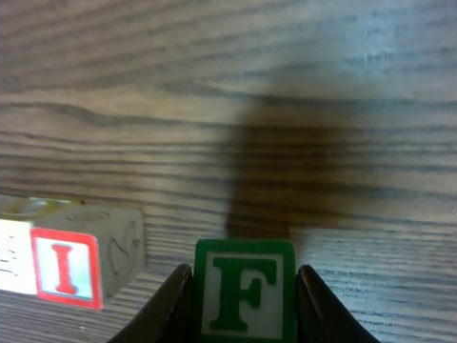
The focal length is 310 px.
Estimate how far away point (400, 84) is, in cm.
10.3
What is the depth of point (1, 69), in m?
0.14
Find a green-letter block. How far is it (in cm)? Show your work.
Position in the image: (245, 268)
Opposite edges: (196, 291), (294, 291)
Apparent size = 294 − 196 = 98 px
Actual size ≈ 2.8 cm
Distance = focal length × actual size / apparent size = 310 × 2.8 / 98 = 8.9 cm
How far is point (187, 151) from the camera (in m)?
0.13
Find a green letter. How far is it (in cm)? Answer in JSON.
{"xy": [228, 322], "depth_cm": 8.5}
